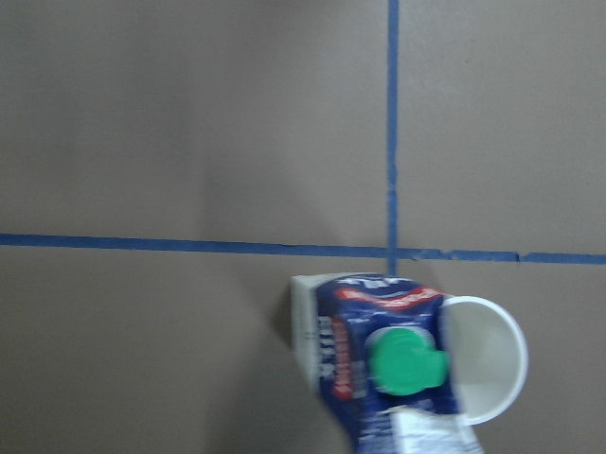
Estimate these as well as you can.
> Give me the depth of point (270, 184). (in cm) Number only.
39.7
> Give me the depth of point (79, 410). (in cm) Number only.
37.3
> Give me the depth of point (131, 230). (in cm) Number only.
38.2
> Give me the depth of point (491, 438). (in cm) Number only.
41.8
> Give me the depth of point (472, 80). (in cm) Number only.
42.3
